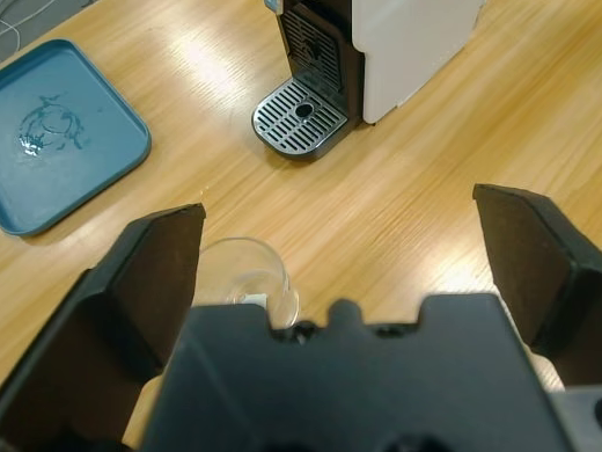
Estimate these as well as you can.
gripper opening for the drip tray at (294, 121): 8.6cm
the drip tray at (294, 121) compared to the white coffee machine, nearer: the white coffee machine
camera depth of the blue tray at (49, 133): 38.2cm
